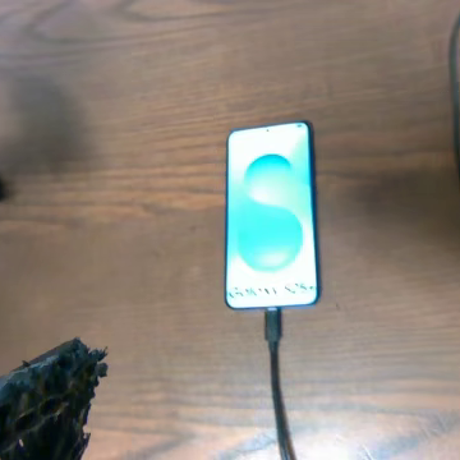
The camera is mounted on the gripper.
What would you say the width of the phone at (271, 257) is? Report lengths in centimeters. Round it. I'd say 7 cm.
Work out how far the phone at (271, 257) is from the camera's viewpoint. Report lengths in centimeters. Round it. About 33 cm.
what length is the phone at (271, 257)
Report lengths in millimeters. About 155 mm, I think.
